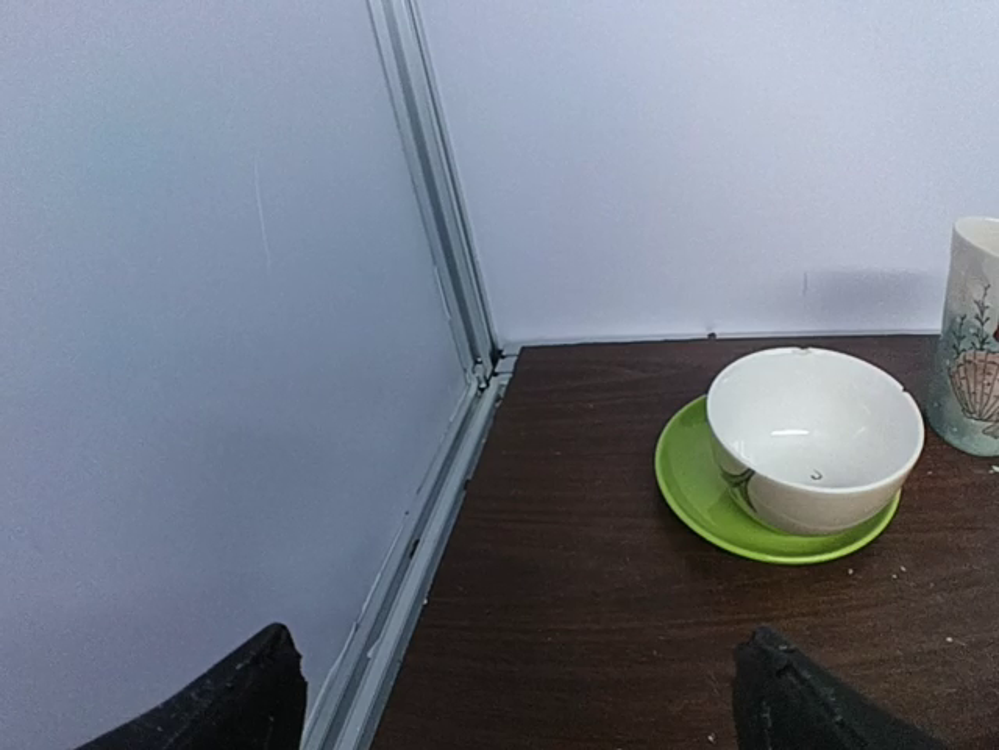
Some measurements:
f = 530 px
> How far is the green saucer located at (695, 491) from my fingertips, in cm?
21.4 centimetres
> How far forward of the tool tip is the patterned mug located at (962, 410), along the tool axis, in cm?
16.5 centimetres
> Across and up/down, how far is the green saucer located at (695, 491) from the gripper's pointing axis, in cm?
Right 10.0 centimetres, down 8.1 centimetres
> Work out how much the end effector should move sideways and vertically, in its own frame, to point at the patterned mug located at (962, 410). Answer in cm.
Right 28.5 centimetres, down 2.8 centimetres
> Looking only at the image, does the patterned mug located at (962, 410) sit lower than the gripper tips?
No
